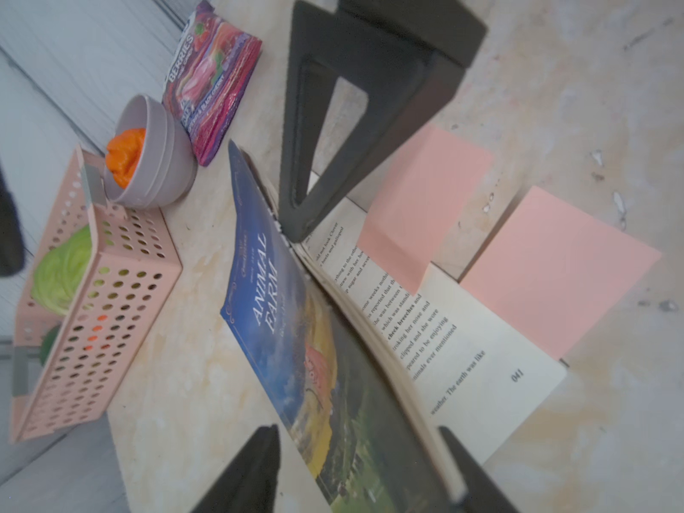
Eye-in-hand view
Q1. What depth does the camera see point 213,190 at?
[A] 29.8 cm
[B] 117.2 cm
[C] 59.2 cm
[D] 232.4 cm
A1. A

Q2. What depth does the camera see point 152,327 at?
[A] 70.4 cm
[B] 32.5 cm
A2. B

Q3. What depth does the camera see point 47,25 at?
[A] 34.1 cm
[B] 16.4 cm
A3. A

